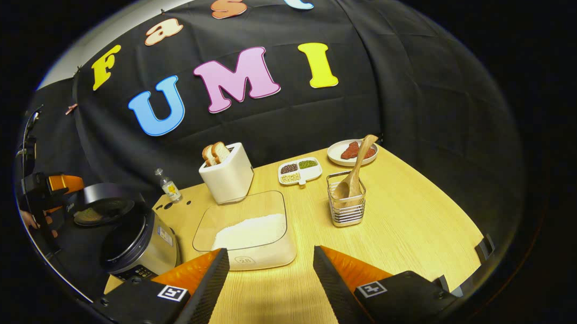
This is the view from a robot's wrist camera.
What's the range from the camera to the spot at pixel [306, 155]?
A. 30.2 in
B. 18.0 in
A. 30.2 in

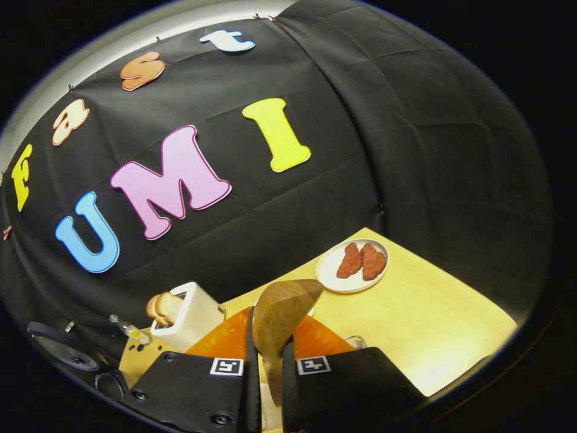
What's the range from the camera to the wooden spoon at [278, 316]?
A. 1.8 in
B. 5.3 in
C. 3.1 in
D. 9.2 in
C. 3.1 in

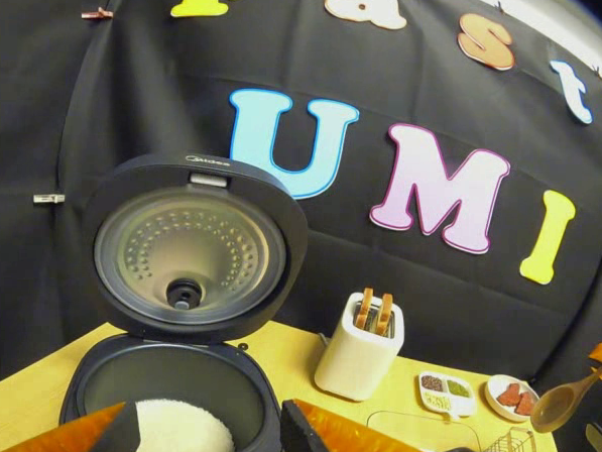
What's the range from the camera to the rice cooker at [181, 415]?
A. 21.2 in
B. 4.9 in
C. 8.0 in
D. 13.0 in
D. 13.0 in

